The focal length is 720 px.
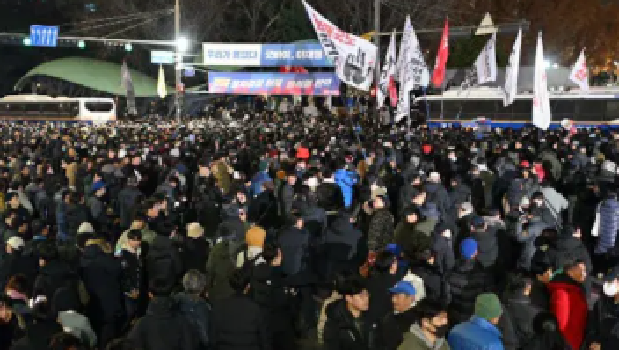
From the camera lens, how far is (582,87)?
93.0 feet

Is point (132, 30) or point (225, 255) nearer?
point (225, 255)

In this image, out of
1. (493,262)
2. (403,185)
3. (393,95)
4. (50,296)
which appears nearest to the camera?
(50,296)

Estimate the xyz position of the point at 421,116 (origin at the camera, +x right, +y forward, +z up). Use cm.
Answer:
(509, 3367, 269)

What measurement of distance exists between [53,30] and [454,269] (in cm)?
2000

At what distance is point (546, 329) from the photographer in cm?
498

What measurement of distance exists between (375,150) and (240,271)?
10855 mm

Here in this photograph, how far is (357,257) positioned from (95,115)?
35020mm

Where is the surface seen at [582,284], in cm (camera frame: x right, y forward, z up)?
(245, 679, -98)

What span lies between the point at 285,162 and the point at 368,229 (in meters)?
4.39

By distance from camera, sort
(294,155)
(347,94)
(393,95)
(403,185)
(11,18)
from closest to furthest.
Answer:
(403,185)
(294,155)
(393,95)
(347,94)
(11,18)

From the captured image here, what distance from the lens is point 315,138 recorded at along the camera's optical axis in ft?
68.5

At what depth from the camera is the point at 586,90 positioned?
3019 cm

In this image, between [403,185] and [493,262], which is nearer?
[493,262]

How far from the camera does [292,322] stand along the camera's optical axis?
28.2 feet

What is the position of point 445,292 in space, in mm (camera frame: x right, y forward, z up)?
(1373, 7546, -1192)

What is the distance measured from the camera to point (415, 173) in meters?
13.5

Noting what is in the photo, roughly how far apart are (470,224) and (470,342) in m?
4.10

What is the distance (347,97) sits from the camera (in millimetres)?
34508

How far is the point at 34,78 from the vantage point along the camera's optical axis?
55366mm

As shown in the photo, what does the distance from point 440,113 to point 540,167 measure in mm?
19059

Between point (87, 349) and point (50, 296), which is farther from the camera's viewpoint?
point (50, 296)

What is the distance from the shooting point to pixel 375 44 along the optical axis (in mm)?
20908
